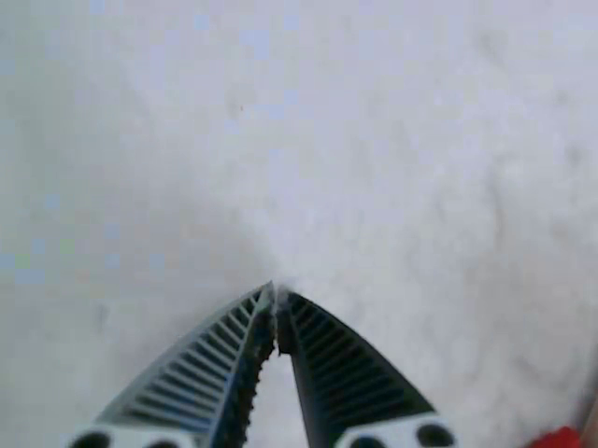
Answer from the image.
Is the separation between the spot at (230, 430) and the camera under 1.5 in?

nope

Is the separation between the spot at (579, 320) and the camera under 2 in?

nope

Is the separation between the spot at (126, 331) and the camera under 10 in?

yep

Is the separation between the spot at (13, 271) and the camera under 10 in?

yep

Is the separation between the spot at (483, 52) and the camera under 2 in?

nope

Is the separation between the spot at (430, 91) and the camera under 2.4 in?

nope

